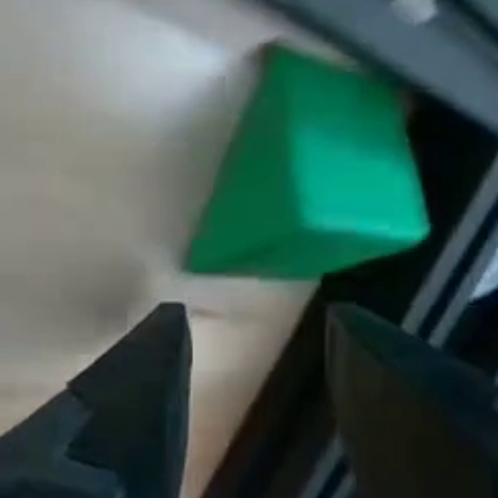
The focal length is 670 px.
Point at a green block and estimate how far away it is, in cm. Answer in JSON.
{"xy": [318, 201], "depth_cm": 10.5}
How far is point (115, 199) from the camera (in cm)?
10.4
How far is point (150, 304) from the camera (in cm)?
11.9
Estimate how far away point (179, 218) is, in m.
0.113
